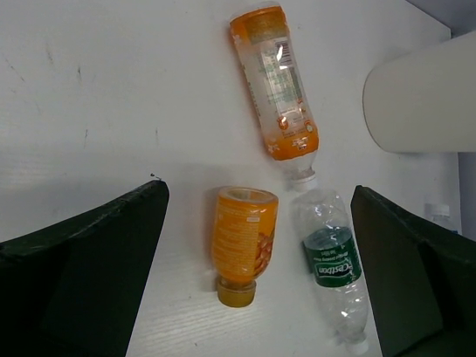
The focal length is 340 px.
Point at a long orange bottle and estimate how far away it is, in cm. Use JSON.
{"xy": [258, 30], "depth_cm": 36.5}
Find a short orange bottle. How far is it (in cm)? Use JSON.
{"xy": [247, 210], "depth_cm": 32.4}
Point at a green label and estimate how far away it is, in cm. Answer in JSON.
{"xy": [336, 268], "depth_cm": 42.2}
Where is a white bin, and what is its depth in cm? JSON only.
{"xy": [468, 93], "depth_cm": 43.8}
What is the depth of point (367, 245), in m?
0.125
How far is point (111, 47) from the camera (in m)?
0.318
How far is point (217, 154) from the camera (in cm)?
38.5
